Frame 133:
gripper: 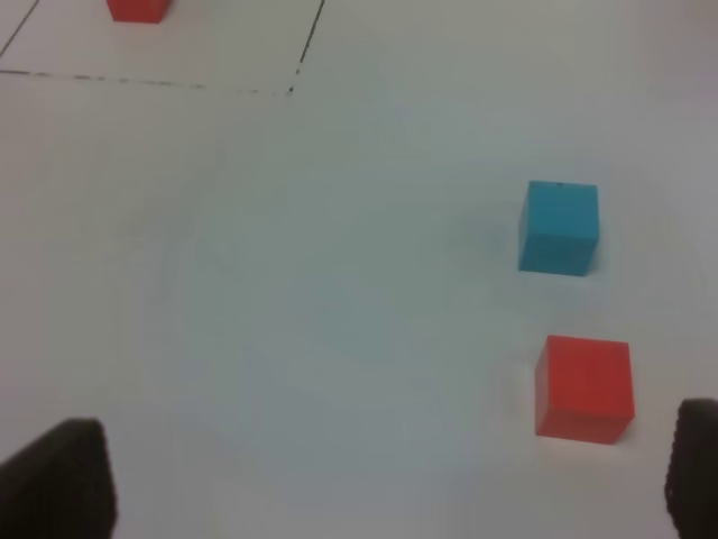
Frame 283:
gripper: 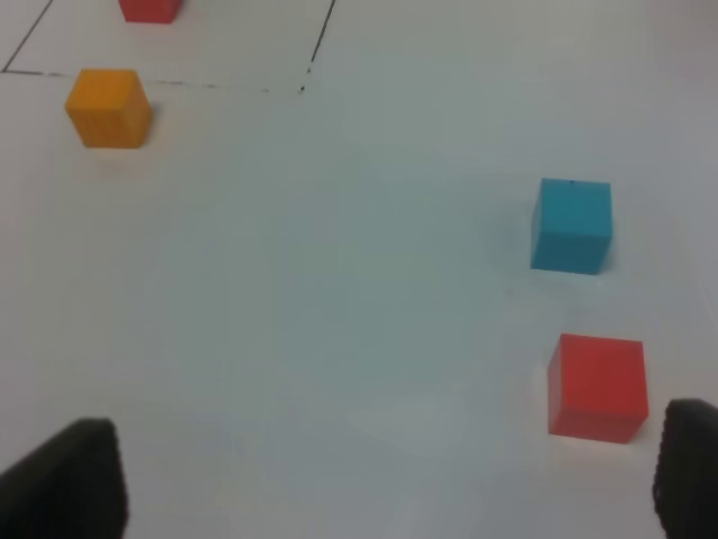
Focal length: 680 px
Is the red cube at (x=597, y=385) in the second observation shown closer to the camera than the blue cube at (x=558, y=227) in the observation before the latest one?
Yes.
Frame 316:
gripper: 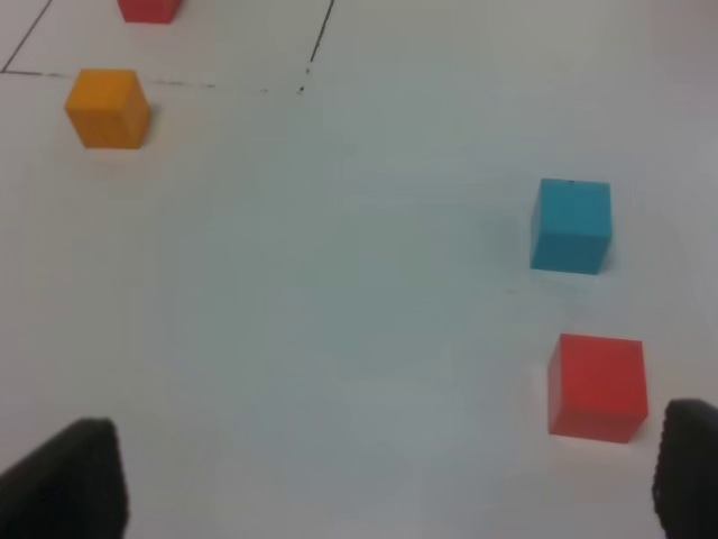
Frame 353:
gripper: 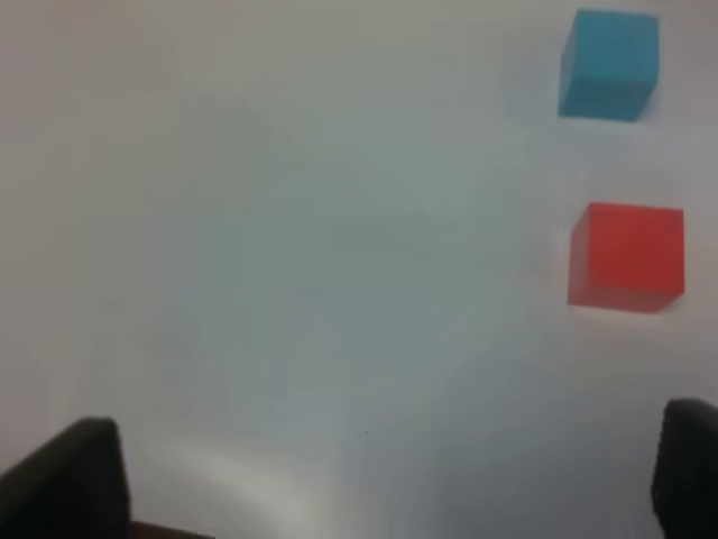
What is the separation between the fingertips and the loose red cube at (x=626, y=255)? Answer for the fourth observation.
Approx. 22.0 cm.
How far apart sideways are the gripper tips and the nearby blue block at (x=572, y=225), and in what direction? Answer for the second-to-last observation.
Right 12.8 cm.
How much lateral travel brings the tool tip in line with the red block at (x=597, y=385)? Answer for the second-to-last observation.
Right 11.9 cm.
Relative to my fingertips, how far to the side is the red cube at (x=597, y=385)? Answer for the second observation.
Right 11.9 cm.
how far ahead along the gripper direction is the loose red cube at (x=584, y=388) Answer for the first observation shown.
Approx. 18.8 cm.
